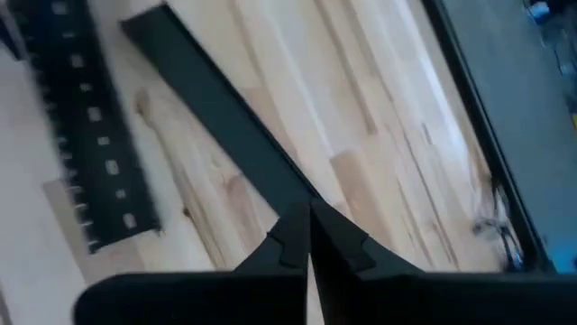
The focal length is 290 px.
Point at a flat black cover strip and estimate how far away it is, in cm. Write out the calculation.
Position in the image: (217, 108)
Opposite edges: (203, 124), (239, 94)
Size in pixels = √((239 − 203)² + (124 − 94)²) = 47 px
True size ≈ 5.1 cm
Distance from the camera = focal length × true size ÷ size in pixels = 290 × 5.1 ÷ 47 = 31.5 cm
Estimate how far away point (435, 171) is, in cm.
41.3
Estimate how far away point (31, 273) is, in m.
0.229
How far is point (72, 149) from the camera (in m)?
0.251
